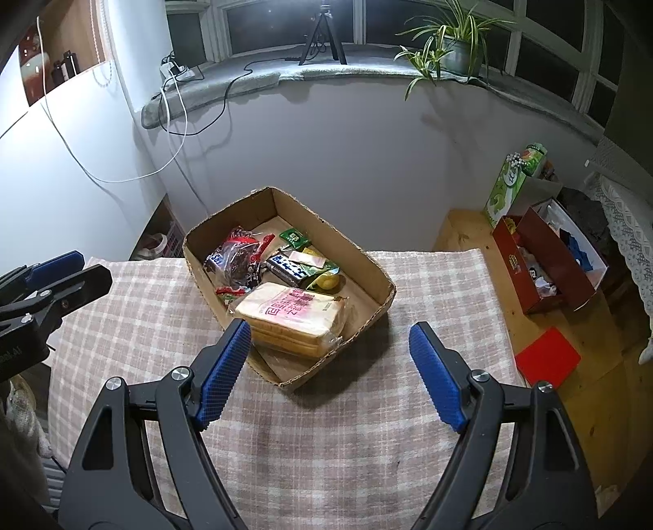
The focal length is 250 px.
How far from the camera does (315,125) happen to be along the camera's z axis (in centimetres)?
56.3

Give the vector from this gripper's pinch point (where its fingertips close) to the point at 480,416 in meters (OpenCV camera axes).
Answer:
(0.042, 0.009, -0.078)

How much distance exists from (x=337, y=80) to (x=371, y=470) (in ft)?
2.23

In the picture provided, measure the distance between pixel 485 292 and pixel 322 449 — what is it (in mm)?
291

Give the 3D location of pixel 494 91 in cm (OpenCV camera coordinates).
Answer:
(42.1, -42.1, 42.3)

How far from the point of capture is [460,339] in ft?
0.90

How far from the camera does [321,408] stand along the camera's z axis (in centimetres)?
23.6

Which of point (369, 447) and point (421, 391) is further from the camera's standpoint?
point (421, 391)

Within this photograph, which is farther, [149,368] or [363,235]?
[363,235]

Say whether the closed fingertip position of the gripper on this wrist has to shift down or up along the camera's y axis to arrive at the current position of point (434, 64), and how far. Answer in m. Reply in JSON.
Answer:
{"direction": "up", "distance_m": 0.417}

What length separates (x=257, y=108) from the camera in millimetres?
520

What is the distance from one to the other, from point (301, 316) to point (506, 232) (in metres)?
0.68

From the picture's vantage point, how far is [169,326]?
11.68 inches

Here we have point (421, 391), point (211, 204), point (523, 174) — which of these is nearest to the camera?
point (421, 391)

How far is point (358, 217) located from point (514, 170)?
525 millimetres

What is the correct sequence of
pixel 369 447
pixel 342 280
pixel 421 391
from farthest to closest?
1. pixel 342 280
2. pixel 421 391
3. pixel 369 447

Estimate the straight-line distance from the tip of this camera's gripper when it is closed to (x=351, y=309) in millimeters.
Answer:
176

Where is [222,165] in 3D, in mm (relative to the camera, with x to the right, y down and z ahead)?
(-304, -267, 649)

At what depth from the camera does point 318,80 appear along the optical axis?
466 mm

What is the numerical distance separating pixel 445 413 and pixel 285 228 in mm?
354

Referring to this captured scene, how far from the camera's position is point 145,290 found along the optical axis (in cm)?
33.2

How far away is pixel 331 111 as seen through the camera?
0.53m

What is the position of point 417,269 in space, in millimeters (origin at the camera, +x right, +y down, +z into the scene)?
(126, 17, 340)

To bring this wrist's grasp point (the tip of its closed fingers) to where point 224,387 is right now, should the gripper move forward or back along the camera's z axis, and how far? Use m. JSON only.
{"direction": "back", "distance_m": 0.054}

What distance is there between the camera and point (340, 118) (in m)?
0.55

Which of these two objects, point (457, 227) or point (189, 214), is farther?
point (189, 214)

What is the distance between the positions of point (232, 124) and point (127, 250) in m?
0.45
